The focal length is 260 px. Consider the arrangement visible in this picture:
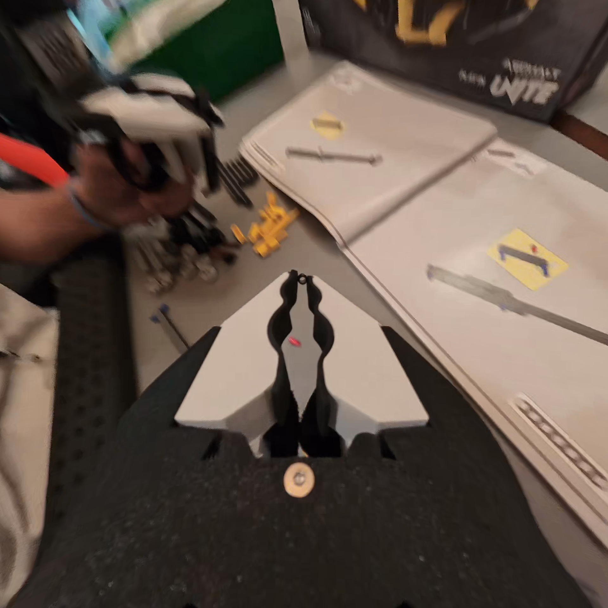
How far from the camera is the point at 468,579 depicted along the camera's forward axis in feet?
0.126

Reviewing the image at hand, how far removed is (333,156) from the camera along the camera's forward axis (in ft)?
1.032

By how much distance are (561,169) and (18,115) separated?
152.9 centimetres

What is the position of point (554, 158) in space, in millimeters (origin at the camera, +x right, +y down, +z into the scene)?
(232, -135, 236)

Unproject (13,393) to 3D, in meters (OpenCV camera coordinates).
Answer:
(-0.341, 0.105, 0.299)

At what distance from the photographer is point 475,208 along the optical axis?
236 mm

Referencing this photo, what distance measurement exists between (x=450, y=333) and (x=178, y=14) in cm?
53.4

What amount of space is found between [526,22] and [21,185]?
3401mm

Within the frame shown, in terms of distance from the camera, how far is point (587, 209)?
208 millimetres

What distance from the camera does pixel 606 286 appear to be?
18.5 centimetres

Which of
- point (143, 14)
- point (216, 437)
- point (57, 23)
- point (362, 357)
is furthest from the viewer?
point (143, 14)

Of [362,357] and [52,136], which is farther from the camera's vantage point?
[52,136]

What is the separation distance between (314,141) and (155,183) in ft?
0.707

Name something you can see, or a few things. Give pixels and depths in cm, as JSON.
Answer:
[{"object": "small red pin", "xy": [294, 341], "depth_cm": 24.2}, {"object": "open white instruction booklet", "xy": [444, 210], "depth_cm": 24.4}]

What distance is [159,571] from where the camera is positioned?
0.039m

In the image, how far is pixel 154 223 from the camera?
0.366 m

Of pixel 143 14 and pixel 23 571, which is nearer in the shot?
pixel 23 571

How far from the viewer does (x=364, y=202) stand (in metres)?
0.260
